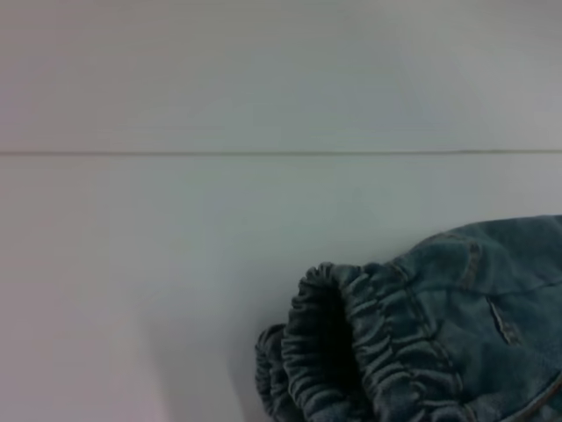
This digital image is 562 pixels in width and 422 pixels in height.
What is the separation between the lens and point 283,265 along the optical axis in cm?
28.2

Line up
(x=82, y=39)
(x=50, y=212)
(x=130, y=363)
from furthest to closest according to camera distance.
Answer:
(x=82, y=39) > (x=50, y=212) > (x=130, y=363)

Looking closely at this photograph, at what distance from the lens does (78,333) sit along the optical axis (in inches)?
8.88

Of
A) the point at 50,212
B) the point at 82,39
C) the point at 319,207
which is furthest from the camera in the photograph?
the point at 82,39

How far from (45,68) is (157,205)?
15.4 centimetres

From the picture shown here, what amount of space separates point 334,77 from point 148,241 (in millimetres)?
261

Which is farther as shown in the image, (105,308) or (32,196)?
(32,196)

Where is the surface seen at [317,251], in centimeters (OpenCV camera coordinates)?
(2.4, 2.1, 29.6)

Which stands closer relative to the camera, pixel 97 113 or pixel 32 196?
pixel 32 196

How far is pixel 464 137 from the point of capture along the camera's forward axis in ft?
1.434

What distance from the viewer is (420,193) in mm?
362

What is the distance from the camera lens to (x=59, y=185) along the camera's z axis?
0.946 feet

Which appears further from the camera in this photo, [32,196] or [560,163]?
[560,163]

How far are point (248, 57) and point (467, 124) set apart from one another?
0.636 feet

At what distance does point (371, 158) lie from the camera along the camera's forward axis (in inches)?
15.00

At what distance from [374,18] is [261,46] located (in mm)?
189

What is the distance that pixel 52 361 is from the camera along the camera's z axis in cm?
21.4

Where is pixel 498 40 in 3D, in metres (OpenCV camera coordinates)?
(0.266, -0.206, 0.643)

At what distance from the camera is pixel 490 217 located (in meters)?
0.361

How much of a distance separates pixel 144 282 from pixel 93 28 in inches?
10.51

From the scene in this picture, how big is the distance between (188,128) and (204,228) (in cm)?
9.6

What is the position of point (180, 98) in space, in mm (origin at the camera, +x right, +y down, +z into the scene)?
(-67, -82, 382)

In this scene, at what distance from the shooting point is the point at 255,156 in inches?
13.83
